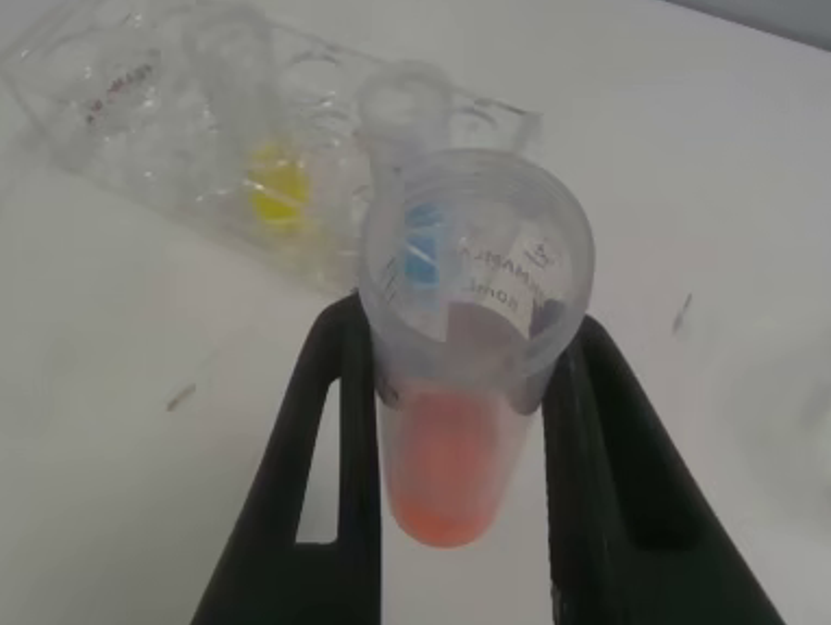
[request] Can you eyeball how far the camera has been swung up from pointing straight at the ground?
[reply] 30 deg
